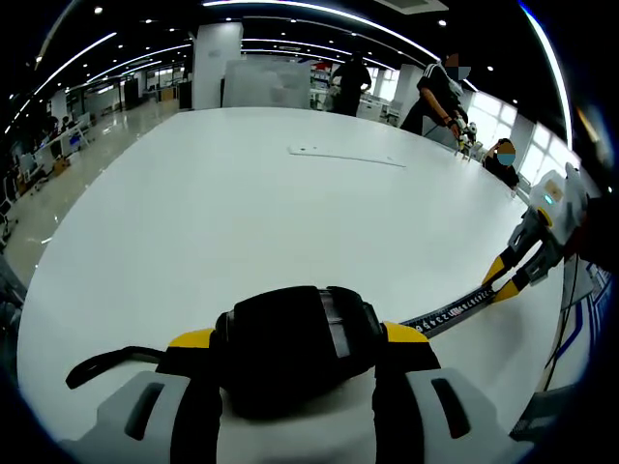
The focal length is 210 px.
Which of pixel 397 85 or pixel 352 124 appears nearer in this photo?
pixel 352 124

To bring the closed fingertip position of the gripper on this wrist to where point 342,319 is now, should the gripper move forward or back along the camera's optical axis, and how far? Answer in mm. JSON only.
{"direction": "back", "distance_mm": 47}

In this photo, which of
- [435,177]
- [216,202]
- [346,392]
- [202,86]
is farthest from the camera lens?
[202,86]

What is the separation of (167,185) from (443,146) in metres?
1.50

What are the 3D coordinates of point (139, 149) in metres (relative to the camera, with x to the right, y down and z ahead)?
(-0.436, -0.228, 0.372)

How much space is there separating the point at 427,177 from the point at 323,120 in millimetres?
464

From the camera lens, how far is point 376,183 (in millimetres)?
359

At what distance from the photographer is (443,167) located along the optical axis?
601mm

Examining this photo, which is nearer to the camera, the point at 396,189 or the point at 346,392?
the point at 346,392

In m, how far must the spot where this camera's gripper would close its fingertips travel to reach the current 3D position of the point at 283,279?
0.07

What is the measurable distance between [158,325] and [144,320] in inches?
0.61

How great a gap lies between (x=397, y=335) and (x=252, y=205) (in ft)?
0.72

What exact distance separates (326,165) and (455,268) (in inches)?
11.28

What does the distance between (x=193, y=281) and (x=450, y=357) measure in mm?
256

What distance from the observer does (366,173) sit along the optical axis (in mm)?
384

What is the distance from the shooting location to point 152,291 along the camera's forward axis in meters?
0.14

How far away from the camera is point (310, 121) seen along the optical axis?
658mm

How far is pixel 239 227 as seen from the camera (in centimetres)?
22.1

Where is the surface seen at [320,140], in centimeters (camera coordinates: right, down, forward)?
(4.1, -24.8, 49.3)

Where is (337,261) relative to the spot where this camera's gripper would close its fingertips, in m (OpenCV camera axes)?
(0.030, -0.032, 0.092)

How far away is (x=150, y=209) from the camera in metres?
0.22

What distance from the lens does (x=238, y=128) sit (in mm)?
506

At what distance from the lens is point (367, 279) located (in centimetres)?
19.5

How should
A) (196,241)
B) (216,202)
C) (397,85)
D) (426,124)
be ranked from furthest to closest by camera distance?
(397,85), (426,124), (216,202), (196,241)

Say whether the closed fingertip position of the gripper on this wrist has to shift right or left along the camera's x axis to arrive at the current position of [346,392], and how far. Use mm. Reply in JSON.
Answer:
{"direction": "right", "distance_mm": 27}

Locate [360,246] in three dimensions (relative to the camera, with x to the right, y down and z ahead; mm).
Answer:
(64, 12, 229)

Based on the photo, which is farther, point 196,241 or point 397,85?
point 397,85
